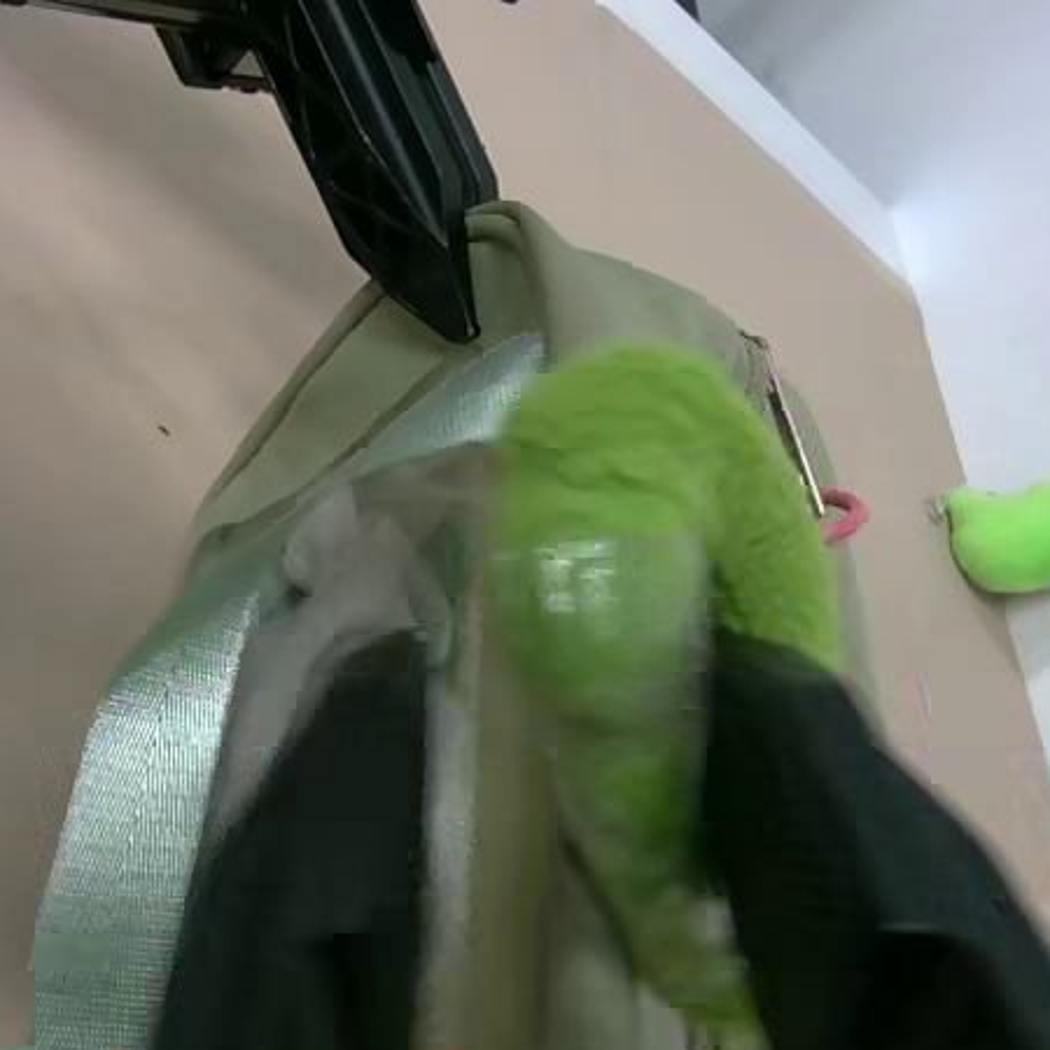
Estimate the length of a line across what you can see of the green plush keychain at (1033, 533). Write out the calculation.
Real size ≈ 6.6 cm
Edges: (1031, 486), (1037, 589)
Size in pixels = √((1037 - 1031)² + (589 - 486)²) = 103 px
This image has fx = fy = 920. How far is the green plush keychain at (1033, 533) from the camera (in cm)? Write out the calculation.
Distance = focal length × real size / size in pixels = 920 × 6.6 / 103 = 59.0 cm
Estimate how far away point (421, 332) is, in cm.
16.4
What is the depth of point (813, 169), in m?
0.804
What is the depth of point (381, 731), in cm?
7.5
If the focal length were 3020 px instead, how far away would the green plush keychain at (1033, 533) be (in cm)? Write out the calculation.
Distance = focal length × real size / size in pixels = 3020 × 6.6 / 103 = 193.5 cm
